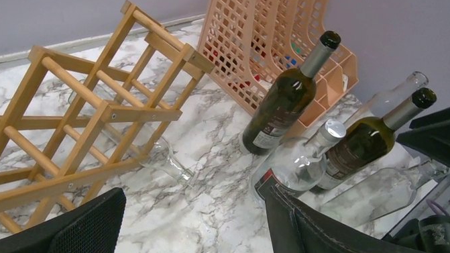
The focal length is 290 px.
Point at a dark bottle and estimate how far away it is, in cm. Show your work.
Location: (366, 144)
Endpoints: (359, 120), (382, 156)
Apparent size = √((382 - 359)² + (156 - 120)²) = 43 px
Actual size ≈ 7.0 cm
Distance = focal length × actual size / apparent size = 290 × 7.0 / 43 = 47.2 cm
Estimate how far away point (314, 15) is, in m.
0.758
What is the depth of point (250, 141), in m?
0.611
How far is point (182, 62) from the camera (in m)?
0.413
